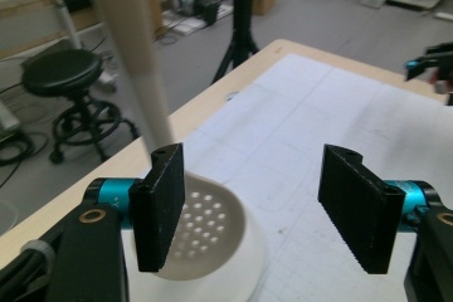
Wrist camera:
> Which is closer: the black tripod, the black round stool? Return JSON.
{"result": "black round stool"}
